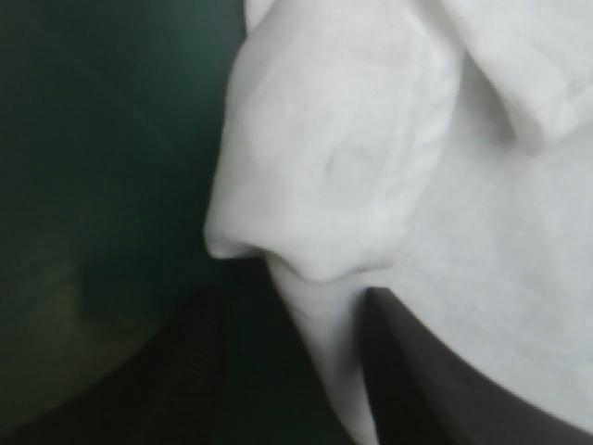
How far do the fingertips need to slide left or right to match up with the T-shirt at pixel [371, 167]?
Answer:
Maybe 1.7 cm right.
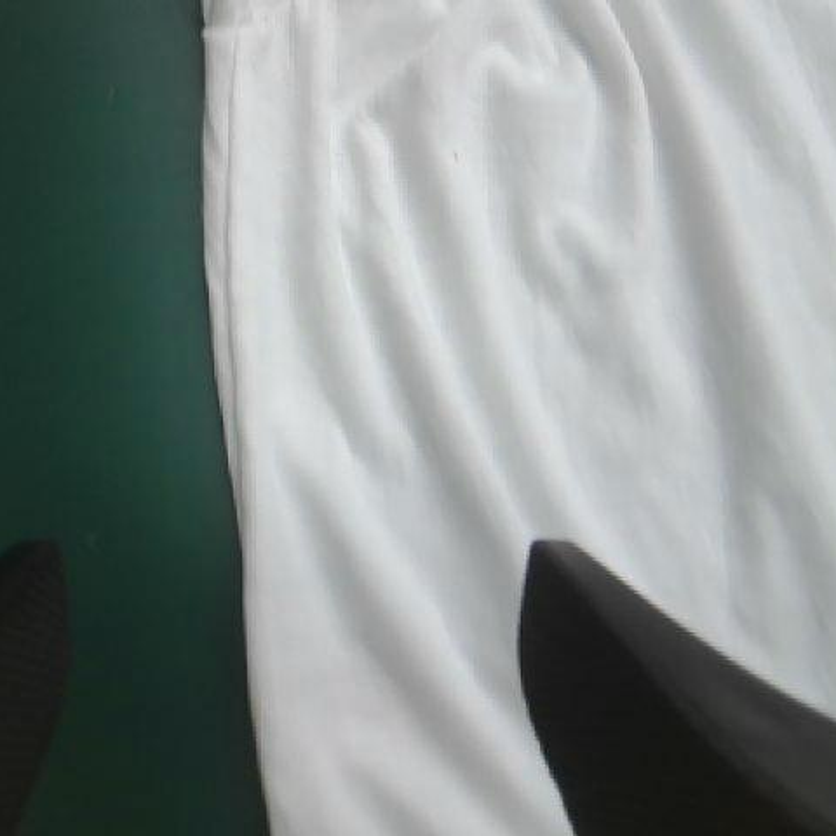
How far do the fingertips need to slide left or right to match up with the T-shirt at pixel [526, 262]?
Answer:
Maybe 7.3 cm right.
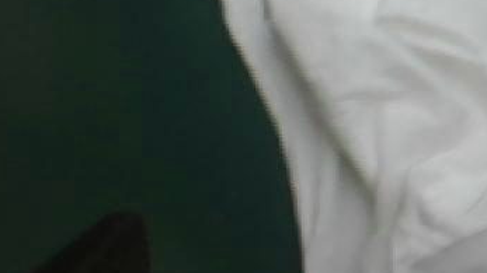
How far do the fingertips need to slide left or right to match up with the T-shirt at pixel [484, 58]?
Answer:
Maybe 6.6 cm right.
